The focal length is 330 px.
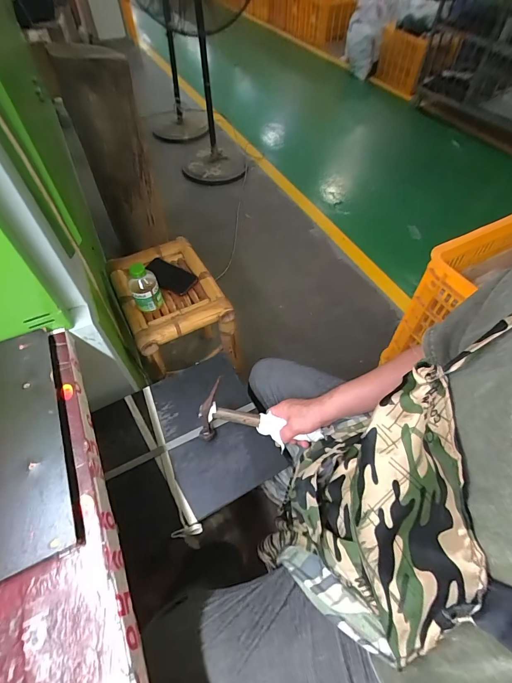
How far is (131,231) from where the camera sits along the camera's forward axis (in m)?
1.600

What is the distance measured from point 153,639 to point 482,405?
1.760ft

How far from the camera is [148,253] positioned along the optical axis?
3.297ft

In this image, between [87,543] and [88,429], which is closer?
[87,543]

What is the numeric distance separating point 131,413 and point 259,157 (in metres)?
2.021

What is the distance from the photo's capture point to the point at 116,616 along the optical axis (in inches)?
13.74

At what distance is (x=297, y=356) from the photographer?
4.823ft

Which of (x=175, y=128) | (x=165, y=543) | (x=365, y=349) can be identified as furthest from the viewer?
(x=175, y=128)

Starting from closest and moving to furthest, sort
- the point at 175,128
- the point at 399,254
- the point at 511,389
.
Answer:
the point at 511,389 < the point at 399,254 < the point at 175,128

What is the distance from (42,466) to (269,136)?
8.663 feet

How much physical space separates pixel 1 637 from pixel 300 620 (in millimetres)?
343

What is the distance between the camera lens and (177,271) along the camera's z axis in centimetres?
95.2

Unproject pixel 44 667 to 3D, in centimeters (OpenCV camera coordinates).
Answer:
(-20.5, 31.6, 32.4)

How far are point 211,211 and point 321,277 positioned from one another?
67.2cm

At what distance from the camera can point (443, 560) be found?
23.9cm

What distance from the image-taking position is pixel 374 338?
1467mm

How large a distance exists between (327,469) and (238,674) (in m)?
0.282

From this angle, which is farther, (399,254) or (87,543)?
(399,254)

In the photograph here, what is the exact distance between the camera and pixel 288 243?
1875mm

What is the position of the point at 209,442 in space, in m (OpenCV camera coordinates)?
(-0.094, 0.203, 0.676)

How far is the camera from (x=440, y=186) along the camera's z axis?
193.4 centimetres

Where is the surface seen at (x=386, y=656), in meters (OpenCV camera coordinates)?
(0.152, 0.366, 0.388)

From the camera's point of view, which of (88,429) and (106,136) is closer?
(88,429)
